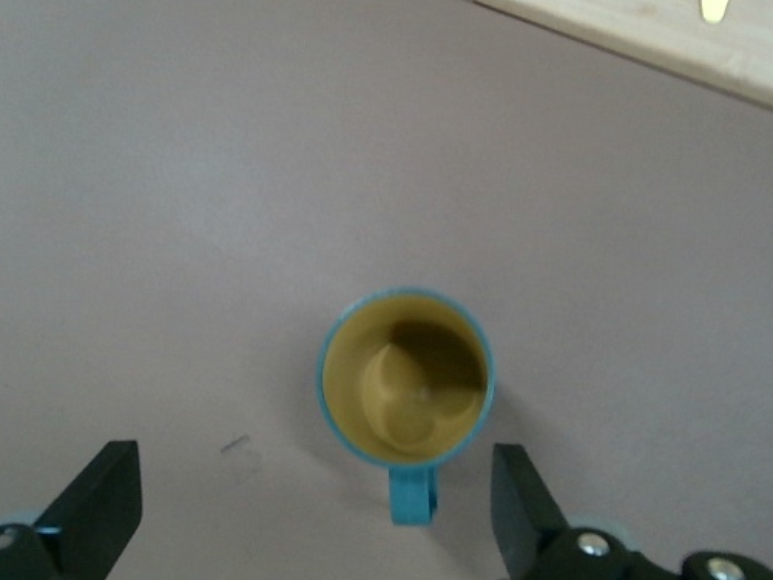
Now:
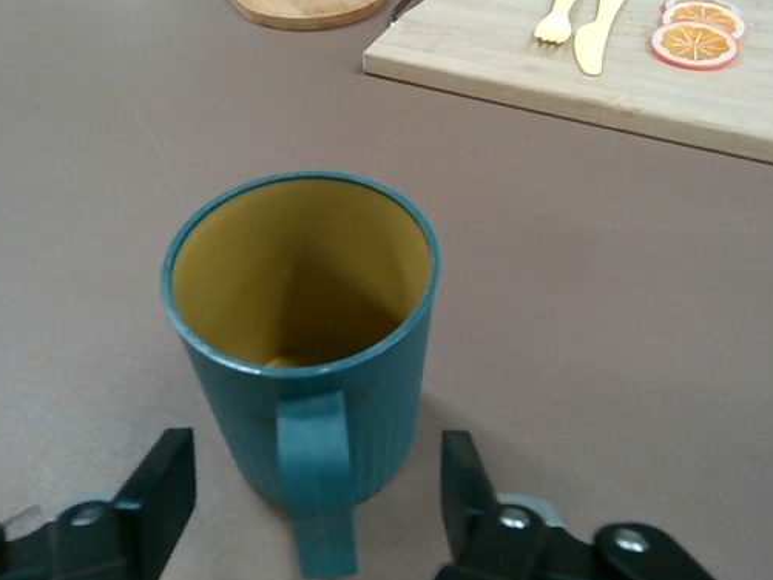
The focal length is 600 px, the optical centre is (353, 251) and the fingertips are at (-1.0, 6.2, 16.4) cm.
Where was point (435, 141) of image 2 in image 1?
[534, 105]
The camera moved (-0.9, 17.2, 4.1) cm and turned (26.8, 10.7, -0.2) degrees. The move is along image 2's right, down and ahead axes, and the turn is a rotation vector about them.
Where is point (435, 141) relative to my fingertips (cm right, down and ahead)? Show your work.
In image 1: (534, 105)
Lens distortion: small
Corrected for the turn = (534, 105) rotated by (-26.8, -10.7, 0.2) degrees = (415, 392)
Parallax in y = 392 - 141 = 251 px
Pixels from centre = 392 - 251 = 141 px
Depth = (focal length * move down - pixels from centre * move ahead) / parallax = (600 * 17.2 - 141 * 4.1) / 251 = (10320 - 578.1) / 251 = 9741.9 / 251 = 38.8 cm
Right of the camera = (x - centre x) * depth / focal length = (435 - 353) * 38.8 / 600 = 5.3 cm
Down from the camera = (y - centre y) * depth / focal length = (141 - 251) * 38.8 / 600 = -7.1 cm
From the fingertips = (right, down, depth) - fingertips = (5.3, -7.1, 38.8) - (-1.0, 6.2, 16.4) = (6.3, -13.3, 22.4) cm
If I closed now, would that point be between the fingertips? no
